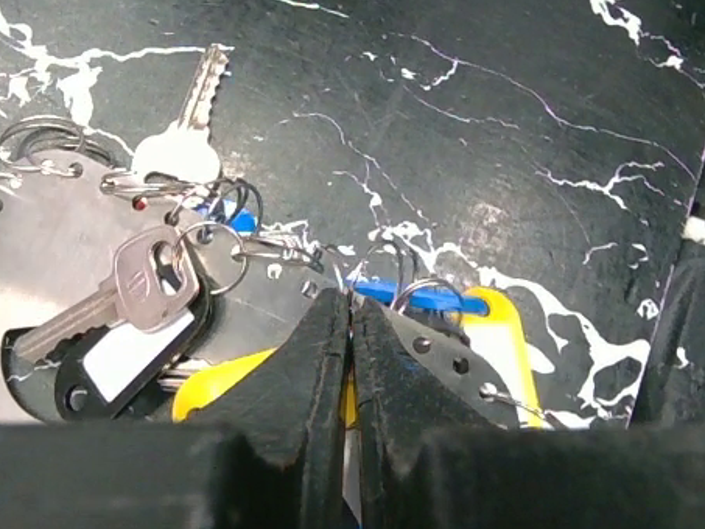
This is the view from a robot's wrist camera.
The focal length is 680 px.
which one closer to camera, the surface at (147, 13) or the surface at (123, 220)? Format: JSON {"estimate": "surface at (123, 220)"}
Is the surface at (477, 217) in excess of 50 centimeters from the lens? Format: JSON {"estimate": false}
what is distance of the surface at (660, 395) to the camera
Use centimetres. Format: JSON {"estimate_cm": 20.8}
